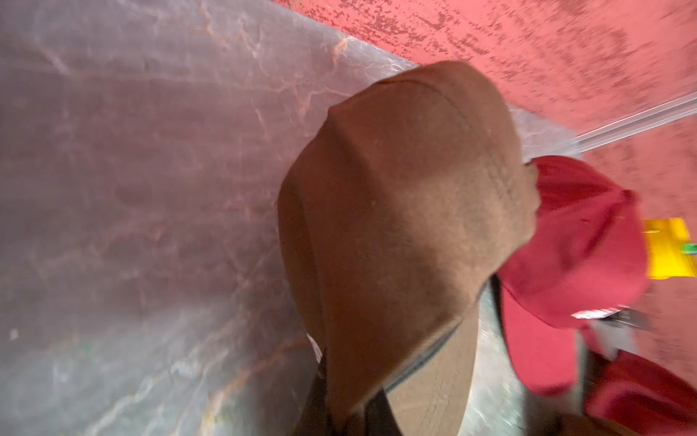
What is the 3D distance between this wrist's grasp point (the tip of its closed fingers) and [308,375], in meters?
0.085

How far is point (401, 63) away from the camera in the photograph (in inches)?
11.09

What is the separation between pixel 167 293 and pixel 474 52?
38.7cm

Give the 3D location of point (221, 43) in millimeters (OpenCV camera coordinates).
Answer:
(-89, -116, 175)

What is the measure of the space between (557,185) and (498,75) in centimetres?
18.0

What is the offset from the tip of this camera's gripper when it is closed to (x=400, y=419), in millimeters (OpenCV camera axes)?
(34, 68, 57)

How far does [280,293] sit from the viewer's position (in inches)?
6.39

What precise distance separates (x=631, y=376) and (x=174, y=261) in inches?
23.21

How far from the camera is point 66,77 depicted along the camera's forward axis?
0.127 metres

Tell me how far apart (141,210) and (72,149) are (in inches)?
1.58

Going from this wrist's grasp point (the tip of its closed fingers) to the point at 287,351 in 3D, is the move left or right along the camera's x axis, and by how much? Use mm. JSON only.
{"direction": "left", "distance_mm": 38}

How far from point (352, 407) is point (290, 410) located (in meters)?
0.114

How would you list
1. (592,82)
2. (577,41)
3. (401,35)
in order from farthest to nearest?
(592,82)
(577,41)
(401,35)

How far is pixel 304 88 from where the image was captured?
8.07 inches

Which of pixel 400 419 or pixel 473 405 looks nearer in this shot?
pixel 400 419

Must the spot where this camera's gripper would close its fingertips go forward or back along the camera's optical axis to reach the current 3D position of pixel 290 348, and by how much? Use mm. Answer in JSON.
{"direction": "forward", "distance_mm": 64}

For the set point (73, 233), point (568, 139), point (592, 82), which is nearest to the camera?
point (73, 233)

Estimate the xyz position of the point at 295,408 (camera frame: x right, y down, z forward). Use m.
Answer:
(-0.031, 0.113, 0.153)

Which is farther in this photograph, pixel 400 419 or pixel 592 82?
pixel 592 82

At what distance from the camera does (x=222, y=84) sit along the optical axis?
16.9 cm

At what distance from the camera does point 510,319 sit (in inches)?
10.89

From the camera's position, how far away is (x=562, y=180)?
26.6cm

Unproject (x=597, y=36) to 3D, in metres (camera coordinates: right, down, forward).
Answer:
(0.312, -0.208, 0.302)

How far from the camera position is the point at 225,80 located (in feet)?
0.561

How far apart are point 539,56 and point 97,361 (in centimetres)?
50.2

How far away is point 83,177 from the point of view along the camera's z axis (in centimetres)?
12.3
